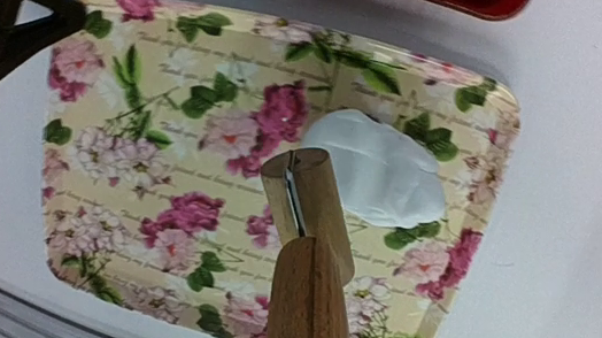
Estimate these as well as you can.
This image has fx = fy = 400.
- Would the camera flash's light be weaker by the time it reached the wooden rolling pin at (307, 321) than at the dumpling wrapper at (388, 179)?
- no
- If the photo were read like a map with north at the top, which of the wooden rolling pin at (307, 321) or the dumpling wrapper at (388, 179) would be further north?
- the dumpling wrapper
